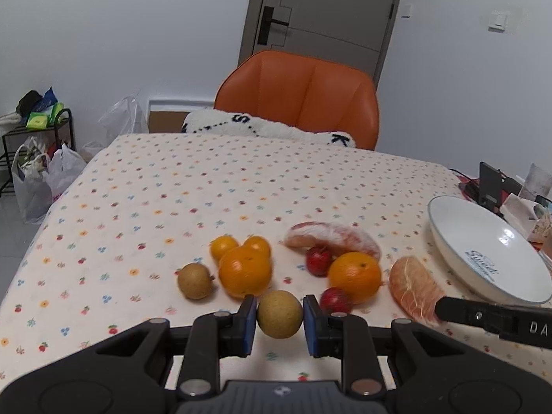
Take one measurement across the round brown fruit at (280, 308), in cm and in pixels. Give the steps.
Real size: about 2.5 cm
Opposite edges: (280, 290), (280, 338)
Size in pixels = 338 - 290 = 48 px
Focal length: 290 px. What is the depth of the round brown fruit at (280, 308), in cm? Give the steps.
Distance = focal length * real size / size in pixels = 290 * 2.5 / 48 = 15.1 cm
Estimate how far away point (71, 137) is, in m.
1.385
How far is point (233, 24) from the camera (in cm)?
129.1
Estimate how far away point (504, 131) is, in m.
0.834
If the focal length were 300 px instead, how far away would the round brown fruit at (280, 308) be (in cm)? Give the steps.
Distance = focal length * real size / size in pixels = 300 * 2.5 / 48 = 15.6 cm
